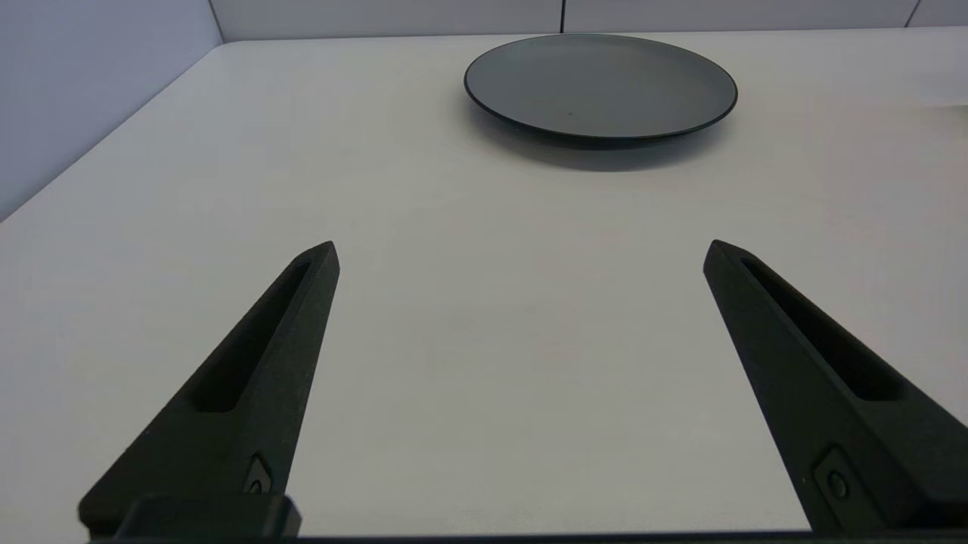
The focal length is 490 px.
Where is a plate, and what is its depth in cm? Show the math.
Position in the image: (596, 88)
Edges: (464, 80), (737, 95)
Size in pixels = √((737 − 464)² + (95 − 80)²) = 273 px
Real size ≈ 22.3 cm
Distance = focal length × real size ÷ size in pixels = 490 × 22.3 ÷ 273 = 40.0 cm
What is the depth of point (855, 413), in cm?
7.1
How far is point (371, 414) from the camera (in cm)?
20.5
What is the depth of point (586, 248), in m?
0.284
